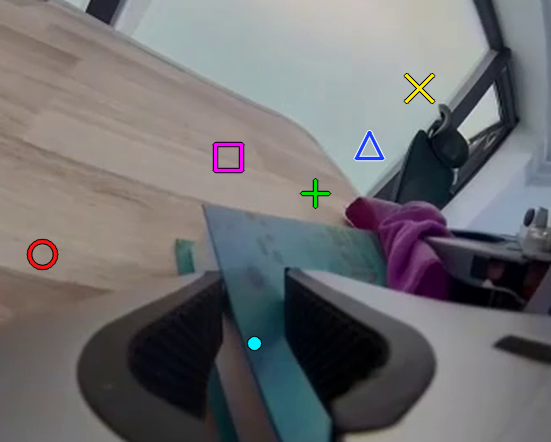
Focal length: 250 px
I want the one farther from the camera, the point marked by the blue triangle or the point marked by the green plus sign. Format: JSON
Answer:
{"value": "point marked by the blue triangle"}
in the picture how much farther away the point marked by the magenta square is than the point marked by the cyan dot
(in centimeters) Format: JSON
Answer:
{"value_cm": 13.2}
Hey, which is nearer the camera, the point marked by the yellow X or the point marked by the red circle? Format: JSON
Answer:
{"value": "point marked by the red circle"}
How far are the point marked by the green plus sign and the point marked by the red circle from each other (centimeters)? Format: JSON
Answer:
{"value_cm": 30.1}
